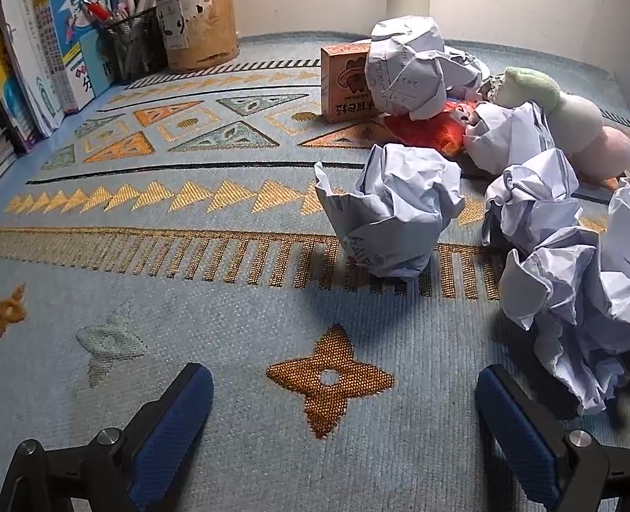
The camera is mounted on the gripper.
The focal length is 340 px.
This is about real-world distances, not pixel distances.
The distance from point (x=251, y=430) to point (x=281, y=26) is 46.9cm.
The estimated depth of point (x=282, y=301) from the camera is 13.9cm.
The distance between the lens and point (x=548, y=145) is 14.9cm.
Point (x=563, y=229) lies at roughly 10.1cm from the camera.
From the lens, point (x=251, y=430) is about 10.5cm away.
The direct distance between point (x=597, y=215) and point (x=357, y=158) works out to 16.8cm.
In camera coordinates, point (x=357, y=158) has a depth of 20.2cm.
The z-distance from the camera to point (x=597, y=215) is 16.2cm.
